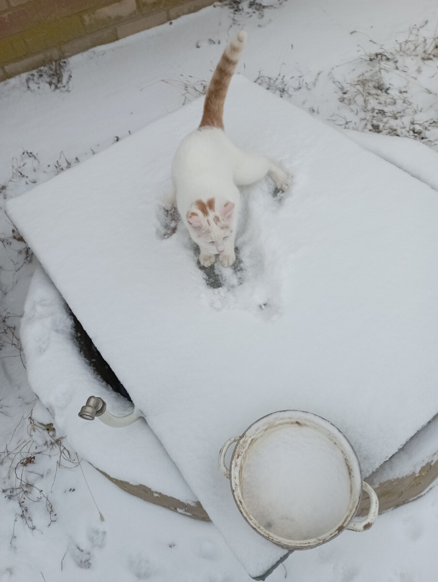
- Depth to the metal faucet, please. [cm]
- Seen from the camera, the metal faucet lies at a depth of 109.1 cm.
